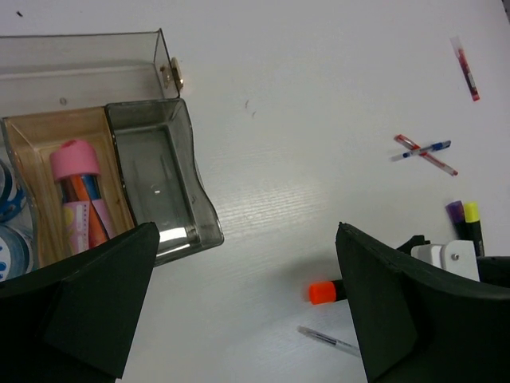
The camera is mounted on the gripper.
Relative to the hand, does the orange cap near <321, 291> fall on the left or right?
right

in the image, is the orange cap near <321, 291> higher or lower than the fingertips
lower

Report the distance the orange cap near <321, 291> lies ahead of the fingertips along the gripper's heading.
0.080 m

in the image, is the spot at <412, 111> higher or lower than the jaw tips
higher

